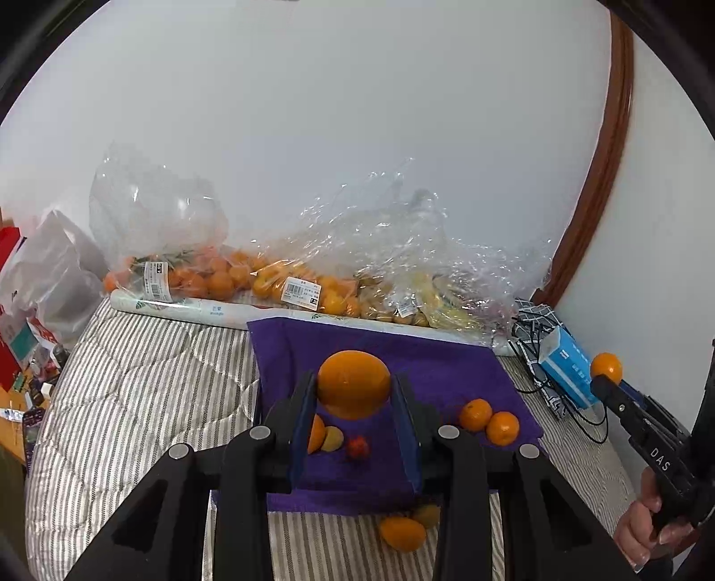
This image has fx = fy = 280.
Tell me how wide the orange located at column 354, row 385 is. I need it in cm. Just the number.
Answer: 3.2
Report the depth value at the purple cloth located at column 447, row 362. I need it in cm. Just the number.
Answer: 37.7
